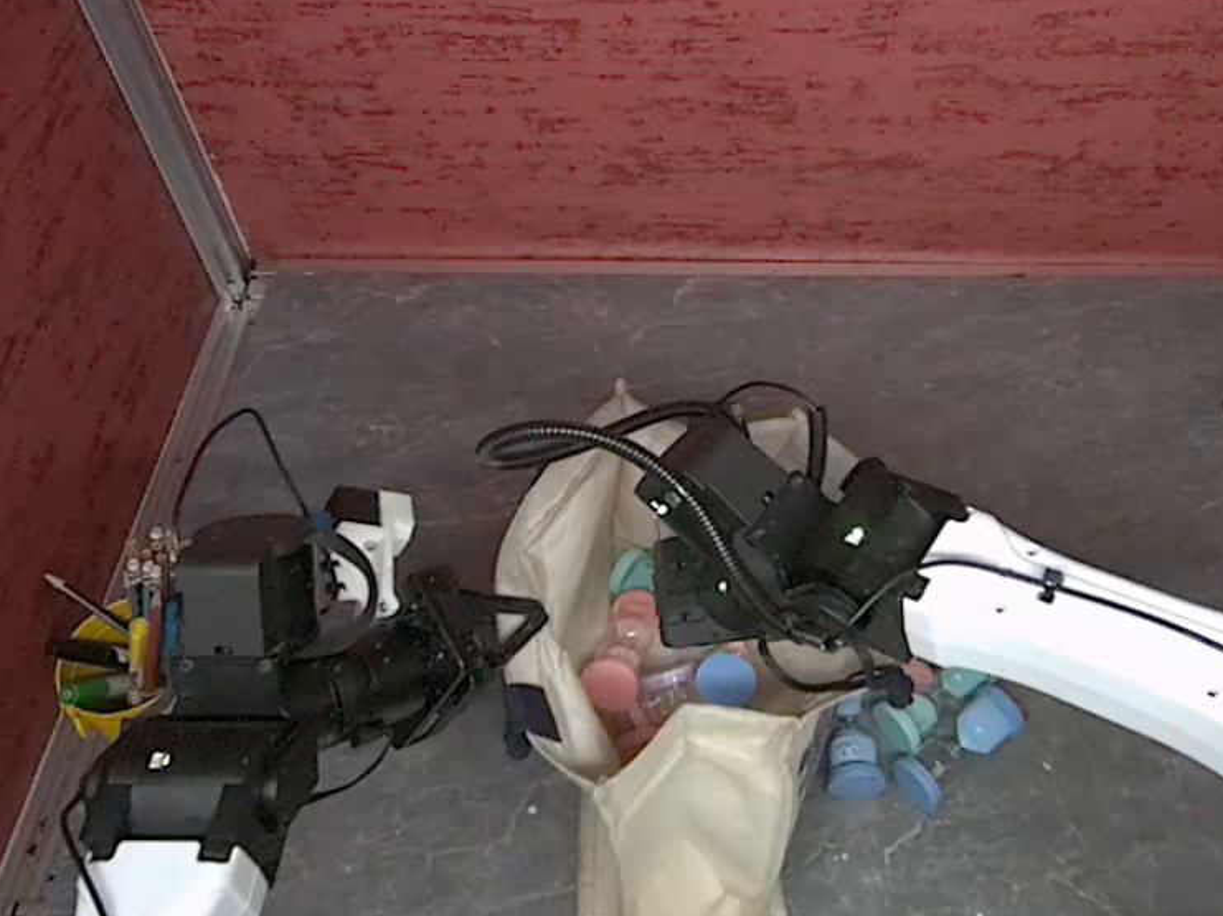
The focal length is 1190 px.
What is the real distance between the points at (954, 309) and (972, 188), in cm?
12.1
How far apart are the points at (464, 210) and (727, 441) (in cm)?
68.9
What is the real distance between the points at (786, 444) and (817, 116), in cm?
40.3
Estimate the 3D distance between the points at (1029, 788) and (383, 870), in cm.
47.5
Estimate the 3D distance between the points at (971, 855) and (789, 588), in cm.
38.9
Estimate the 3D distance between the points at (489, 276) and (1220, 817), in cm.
82.8
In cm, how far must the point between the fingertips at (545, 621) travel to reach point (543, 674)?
3.4
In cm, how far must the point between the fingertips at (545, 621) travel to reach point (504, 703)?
6.4
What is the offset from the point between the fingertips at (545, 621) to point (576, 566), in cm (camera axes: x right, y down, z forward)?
0.8, -2.2, 8.1
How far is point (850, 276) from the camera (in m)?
1.237
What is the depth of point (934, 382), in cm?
114.3
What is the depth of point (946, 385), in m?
1.146
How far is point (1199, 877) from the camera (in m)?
0.859
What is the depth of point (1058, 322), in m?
1.196
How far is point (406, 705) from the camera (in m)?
0.654
